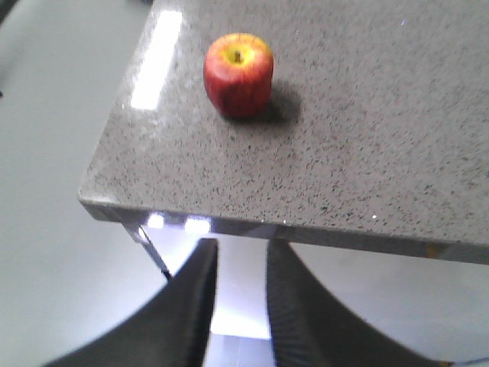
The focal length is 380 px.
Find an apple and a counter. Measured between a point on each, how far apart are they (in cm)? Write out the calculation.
Apple: at (238, 73), depth ≈ 32.0 cm
Counter: at (367, 153), depth ≈ 34.8 cm
Offset across the image ≈ 13.6 cm
Depth offset = 34.8 - 32.0 = 2.8 cm
Straight-line distance = √(offset across the image² + depth offset²) = √(13.6² + 2.8²) = 13.9 cm
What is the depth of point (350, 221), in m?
0.31
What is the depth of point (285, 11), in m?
0.47
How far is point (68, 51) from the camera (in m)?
1.70
